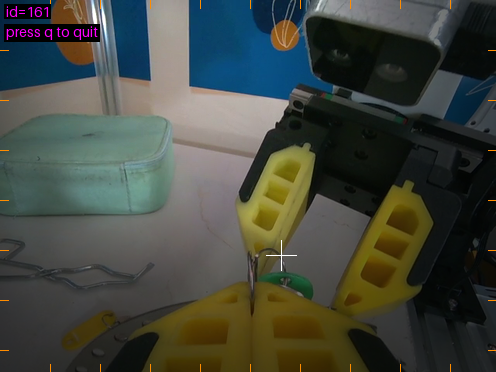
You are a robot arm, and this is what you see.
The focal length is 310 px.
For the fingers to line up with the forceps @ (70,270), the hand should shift 0.21 m to the left.
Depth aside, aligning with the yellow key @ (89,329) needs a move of 0.15 m to the left and 0.18 m down.
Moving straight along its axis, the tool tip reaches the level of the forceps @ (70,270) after 0.20 m.
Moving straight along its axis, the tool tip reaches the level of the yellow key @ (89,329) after 0.13 m.
